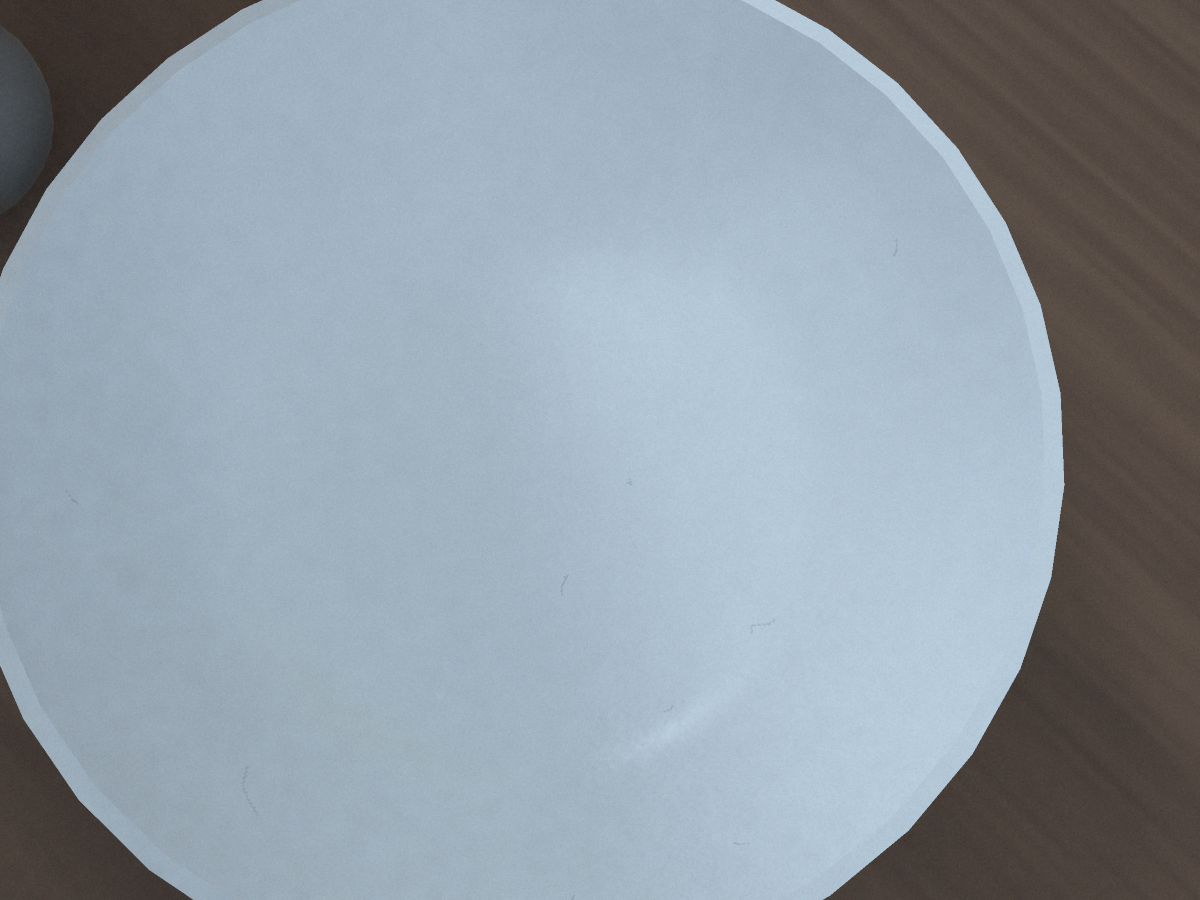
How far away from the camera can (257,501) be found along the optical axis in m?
0.303

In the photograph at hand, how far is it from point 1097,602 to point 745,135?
4.02 inches

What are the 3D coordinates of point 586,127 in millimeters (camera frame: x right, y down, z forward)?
(-2, -58, 312)

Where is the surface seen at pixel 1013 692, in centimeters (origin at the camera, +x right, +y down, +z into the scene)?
(7.1, 4.2, 29.9)

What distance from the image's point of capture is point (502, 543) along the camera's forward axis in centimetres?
30.2

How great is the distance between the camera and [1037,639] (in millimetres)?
301

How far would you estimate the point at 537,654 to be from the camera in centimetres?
29.6

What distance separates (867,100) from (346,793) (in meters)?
0.143

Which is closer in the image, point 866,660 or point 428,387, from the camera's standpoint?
point 866,660

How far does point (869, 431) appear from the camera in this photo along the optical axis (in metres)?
0.299

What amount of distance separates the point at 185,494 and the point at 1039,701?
150 millimetres

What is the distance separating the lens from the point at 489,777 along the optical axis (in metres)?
0.287

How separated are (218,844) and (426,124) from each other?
130mm

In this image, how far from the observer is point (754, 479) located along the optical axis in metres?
0.305

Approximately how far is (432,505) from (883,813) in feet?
0.315

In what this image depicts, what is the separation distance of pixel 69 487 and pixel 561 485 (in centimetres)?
8.2

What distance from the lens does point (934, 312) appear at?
0.292 meters

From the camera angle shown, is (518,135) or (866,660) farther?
(518,135)

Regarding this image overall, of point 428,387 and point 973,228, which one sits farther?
point 428,387

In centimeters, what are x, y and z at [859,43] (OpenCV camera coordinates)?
(5.0, -7.8, 33.4)

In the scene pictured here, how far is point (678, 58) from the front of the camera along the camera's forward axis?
0.303 m
